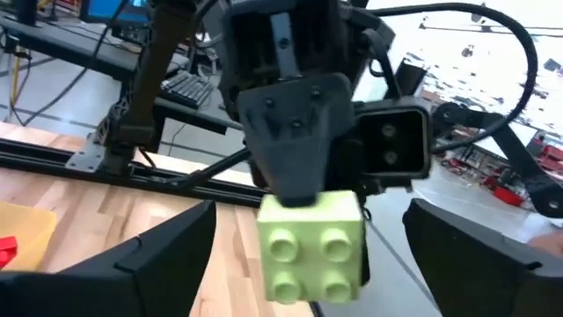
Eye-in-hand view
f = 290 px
How far forward must the end effector still travel before its fingertips draw level with the small yellow tray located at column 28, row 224 (m)? No need to be exact. Answer: 0.23 m
Is moving up or moving down in the wrist cam view what aims the gripper at the small yellow tray? Answer: down
How far does the small yellow tray sit to either side of the jaws (m)? No need to be exact. Answer: left: 0.35 m
Tell me the gap between the fingertips and the light green brick. Report lengths in m. No need to be exact. Answer: 0.02 m
